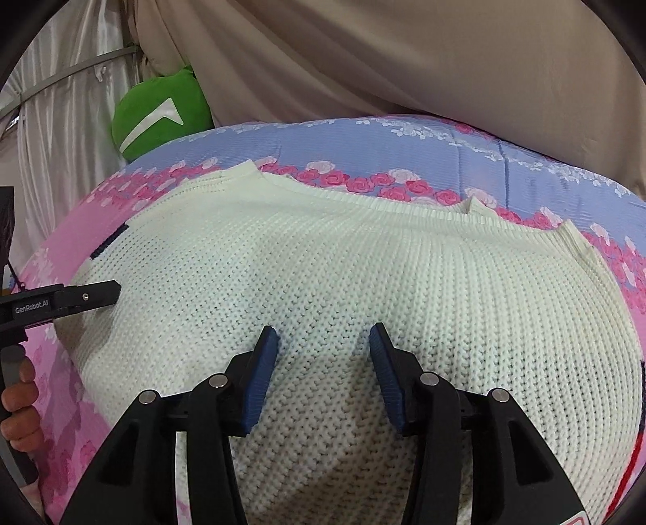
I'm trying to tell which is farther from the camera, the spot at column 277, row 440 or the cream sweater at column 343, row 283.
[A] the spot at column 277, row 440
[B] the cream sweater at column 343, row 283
[B] the cream sweater at column 343, row 283
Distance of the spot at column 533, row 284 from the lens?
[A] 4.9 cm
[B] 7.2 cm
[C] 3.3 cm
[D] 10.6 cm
[D] 10.6 cm
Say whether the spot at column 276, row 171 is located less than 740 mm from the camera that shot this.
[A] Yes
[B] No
[A] Yes
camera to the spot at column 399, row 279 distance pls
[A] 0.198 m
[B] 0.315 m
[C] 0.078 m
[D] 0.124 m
[D] 0.124 m
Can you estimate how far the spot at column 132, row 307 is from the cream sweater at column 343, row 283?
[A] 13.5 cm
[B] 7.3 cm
[A] 13.5 cm
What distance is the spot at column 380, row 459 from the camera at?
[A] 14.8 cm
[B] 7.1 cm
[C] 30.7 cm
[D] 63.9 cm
[B] 7.1 cm
